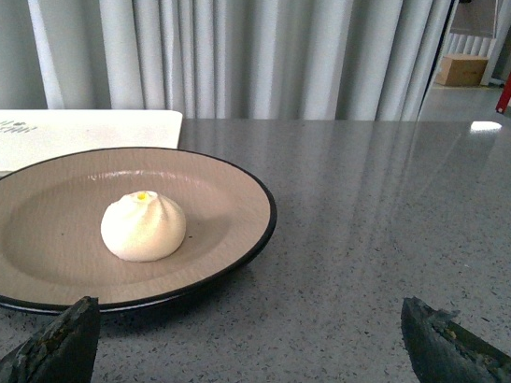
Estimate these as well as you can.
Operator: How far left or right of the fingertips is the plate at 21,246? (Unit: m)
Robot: Seen from the wrist camera, the plate at 21,246 is offset from the fingertips by 0.139 m left.
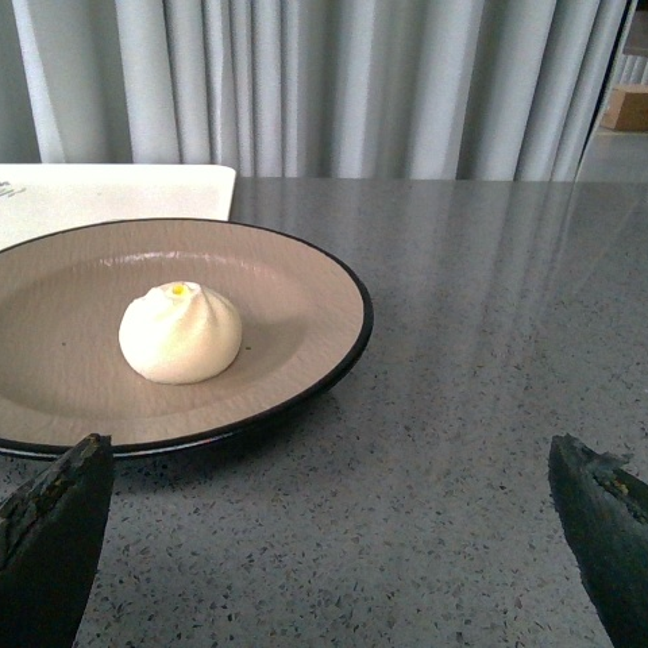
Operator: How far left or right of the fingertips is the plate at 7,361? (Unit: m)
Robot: Seen from the wrist camera, the plate at 7,361 is offset from the fingertips by 0.136 m left.
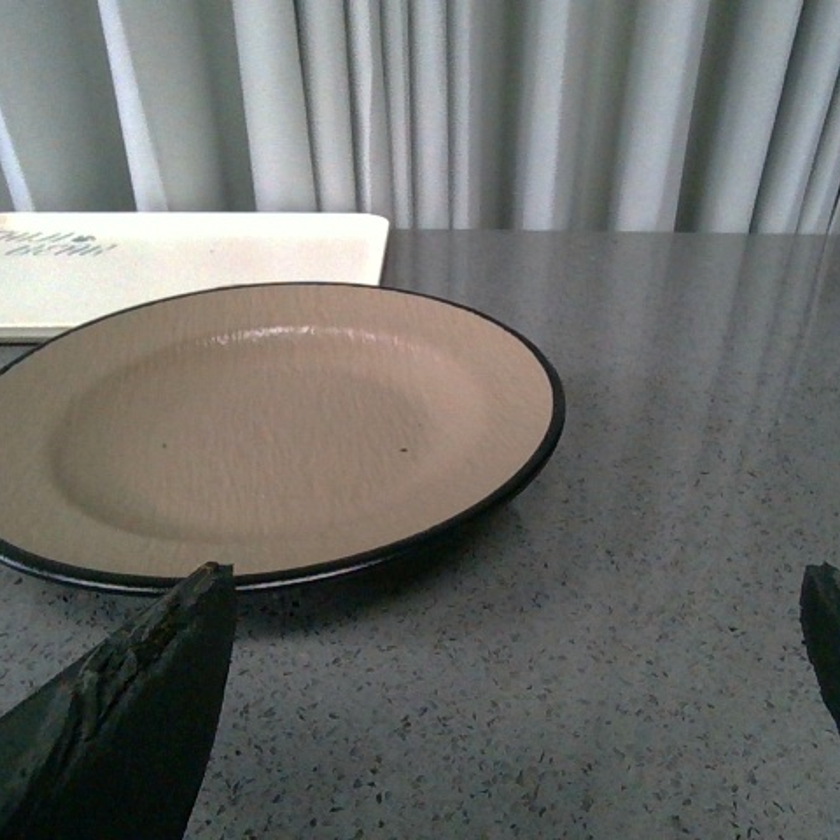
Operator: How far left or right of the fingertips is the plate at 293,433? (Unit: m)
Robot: Seen from the wrist camera, the plate at 293,433 is offset from the fingertips by 0.073 m left.
